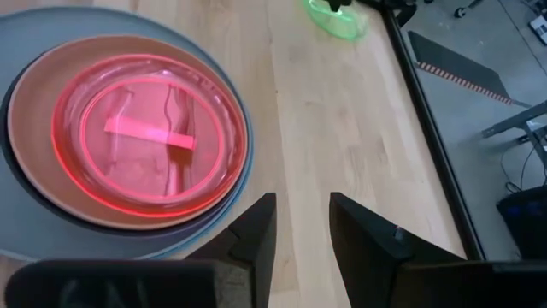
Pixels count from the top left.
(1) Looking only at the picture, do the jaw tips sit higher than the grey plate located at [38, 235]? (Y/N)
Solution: Y
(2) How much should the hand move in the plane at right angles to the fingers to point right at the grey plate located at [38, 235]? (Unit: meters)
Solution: Left 0.190 m, down 0.074 m
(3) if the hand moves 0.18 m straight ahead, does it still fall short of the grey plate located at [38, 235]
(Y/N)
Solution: N
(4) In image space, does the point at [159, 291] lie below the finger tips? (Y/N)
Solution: Y
